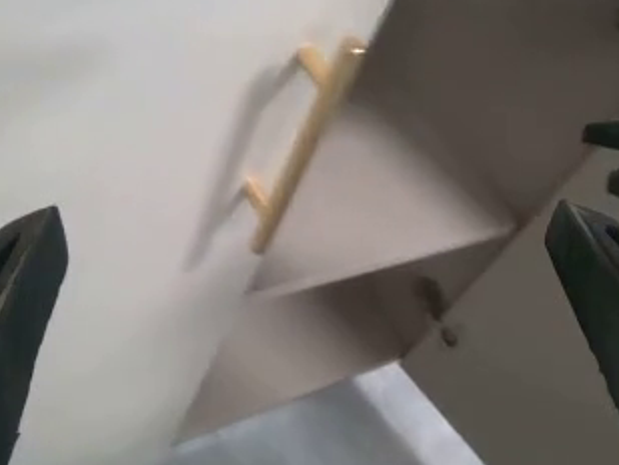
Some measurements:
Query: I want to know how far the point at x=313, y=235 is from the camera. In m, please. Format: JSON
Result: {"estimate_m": 0.598}
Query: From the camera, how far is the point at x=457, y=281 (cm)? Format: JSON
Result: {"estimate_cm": 82.2}
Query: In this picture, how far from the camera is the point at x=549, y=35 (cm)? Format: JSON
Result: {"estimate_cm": 67.8}
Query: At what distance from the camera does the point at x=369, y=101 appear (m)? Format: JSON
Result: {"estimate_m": 0.778}
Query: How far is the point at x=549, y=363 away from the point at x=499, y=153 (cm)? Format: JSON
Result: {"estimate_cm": 24.3}
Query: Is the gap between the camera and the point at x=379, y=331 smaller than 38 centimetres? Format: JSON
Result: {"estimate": false}
